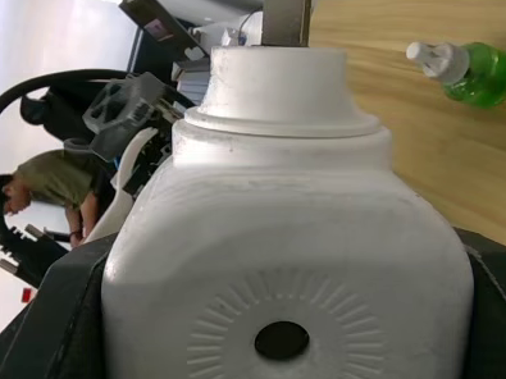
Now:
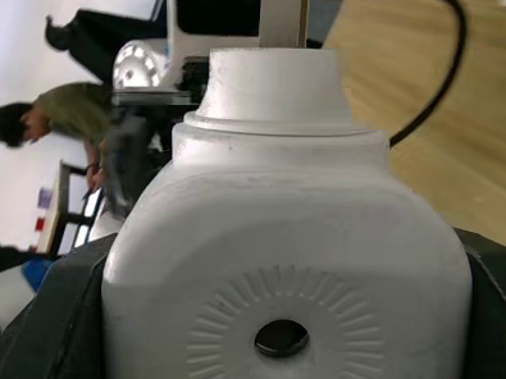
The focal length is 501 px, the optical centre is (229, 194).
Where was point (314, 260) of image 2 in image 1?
moved
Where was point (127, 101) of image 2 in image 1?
moved
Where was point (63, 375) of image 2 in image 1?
on the gripper
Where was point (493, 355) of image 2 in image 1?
on the gripper
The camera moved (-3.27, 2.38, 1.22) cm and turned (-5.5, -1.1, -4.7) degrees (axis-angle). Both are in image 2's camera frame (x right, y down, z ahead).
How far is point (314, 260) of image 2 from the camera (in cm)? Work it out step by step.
Match in image 1: it moved, so can't triangulate
Depth ≈ 7.2 cm
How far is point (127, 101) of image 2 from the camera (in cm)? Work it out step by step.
Match in image 1: it moved, so can't triangulate
Depth ≈ 20.5 cm
